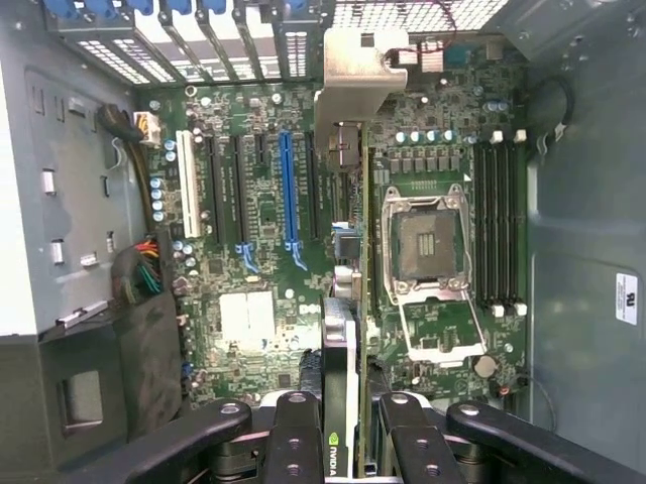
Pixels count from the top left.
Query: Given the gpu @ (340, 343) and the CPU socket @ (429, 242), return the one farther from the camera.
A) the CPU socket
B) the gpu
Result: A
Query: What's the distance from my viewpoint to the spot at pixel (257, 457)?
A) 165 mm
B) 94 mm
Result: B
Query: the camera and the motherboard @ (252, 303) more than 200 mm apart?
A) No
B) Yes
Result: B
